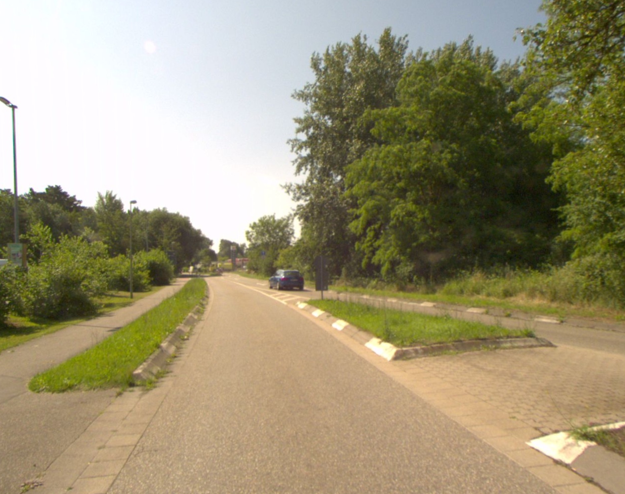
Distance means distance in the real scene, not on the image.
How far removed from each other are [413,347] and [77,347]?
26.8ft

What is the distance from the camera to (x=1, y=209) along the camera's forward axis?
7231 cm

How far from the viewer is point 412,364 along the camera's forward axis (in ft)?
23.9

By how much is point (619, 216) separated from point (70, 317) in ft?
61.5

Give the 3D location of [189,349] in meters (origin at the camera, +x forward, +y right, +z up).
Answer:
(9.50, -2.60, -2.20)

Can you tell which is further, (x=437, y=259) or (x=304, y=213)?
(x=304, y=213)

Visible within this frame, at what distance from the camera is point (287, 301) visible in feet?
68.5

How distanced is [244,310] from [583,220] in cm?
1190

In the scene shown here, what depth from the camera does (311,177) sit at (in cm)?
3889

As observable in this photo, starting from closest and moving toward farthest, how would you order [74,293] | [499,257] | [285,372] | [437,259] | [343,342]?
[285,372] < [343,342] < [74,293] < [499,257] < [437,259]

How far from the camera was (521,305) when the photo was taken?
1717 centimetres

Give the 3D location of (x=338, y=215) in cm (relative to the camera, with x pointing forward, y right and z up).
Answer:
(3463, 201, 237)

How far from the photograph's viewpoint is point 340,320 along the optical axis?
12.1 meters

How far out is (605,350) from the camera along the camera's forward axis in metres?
8.71

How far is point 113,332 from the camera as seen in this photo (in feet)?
44.3

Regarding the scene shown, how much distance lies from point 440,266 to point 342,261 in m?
14.5

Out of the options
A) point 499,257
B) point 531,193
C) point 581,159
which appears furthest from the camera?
point 531,193

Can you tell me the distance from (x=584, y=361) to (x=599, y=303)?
31.5 feet

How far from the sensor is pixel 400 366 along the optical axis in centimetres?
723

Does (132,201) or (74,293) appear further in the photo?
(132,201)

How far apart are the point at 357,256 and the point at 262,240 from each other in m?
37.8

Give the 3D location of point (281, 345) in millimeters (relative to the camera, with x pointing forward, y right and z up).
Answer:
(9678, -666, -2147)

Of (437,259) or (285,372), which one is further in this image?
(437,259)
